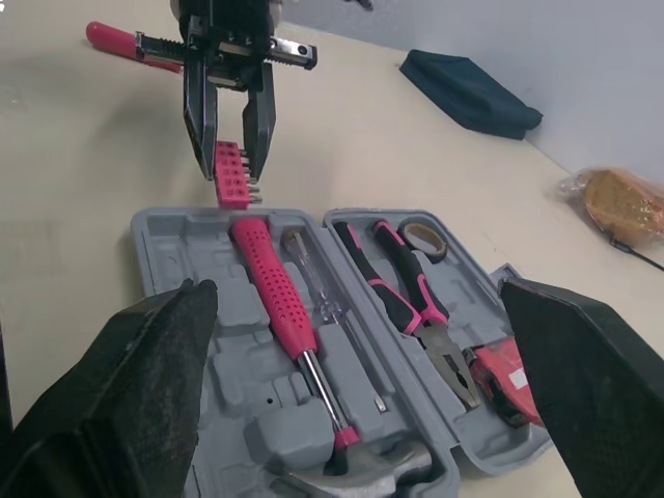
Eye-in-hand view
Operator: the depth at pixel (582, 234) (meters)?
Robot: 0.507 m.
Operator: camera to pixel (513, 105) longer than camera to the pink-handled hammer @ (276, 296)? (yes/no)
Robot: Yes.
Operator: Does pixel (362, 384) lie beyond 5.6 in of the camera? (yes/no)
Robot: Yes.
